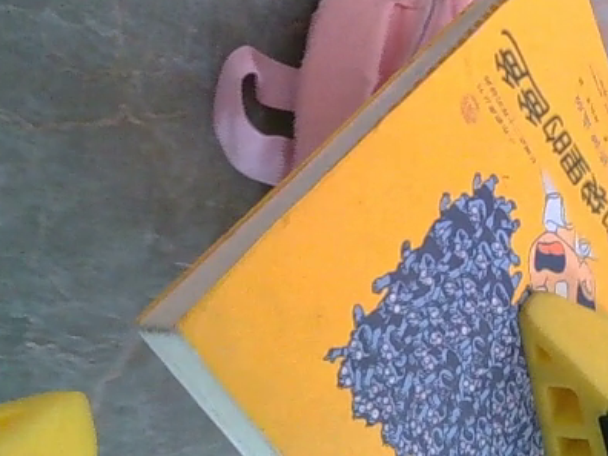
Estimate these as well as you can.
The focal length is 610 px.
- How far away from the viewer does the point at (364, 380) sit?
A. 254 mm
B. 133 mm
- B.
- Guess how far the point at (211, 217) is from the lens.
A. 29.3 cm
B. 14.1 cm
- A.
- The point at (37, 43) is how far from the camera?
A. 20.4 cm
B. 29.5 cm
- A.
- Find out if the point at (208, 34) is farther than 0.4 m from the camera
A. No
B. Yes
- A.
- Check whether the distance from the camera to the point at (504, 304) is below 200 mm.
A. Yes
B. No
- A.
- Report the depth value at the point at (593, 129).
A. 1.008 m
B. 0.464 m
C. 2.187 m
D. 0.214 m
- D.
